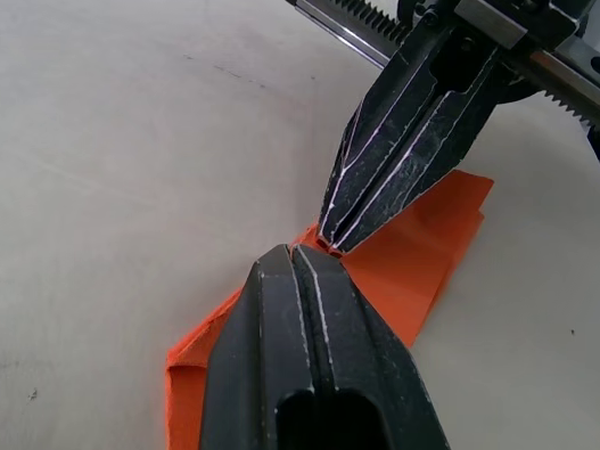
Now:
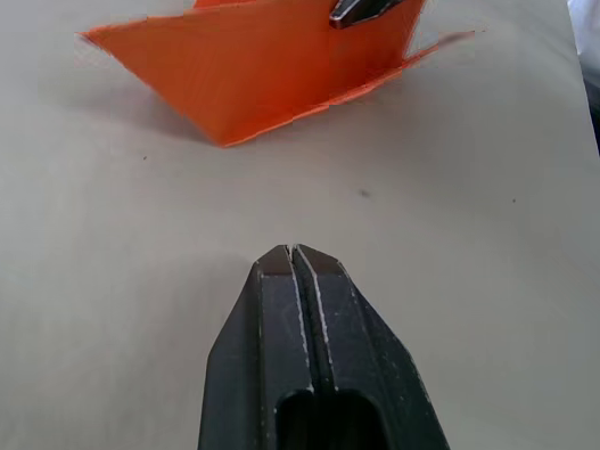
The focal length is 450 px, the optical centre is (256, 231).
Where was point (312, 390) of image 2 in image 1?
on the gripper
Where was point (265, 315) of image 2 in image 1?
on the gripper
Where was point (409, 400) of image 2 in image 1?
on the gripper
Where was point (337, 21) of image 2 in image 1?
moved
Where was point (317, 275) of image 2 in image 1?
on the gripper
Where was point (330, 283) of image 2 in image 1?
on the gripper
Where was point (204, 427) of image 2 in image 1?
on the gripper
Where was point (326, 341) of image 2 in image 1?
on the gripper
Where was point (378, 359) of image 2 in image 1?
on the gripper
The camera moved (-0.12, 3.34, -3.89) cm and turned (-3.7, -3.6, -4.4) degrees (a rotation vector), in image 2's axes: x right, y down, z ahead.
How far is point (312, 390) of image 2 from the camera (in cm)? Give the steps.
In image 1: it moves with the camera, so can't triangulate
Depth by eye ≈ 5.7 cm
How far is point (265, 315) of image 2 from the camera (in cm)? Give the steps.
In image 1: it moves with the camera, so can't triangulate
Depth by eye ≈ 6.6 cm
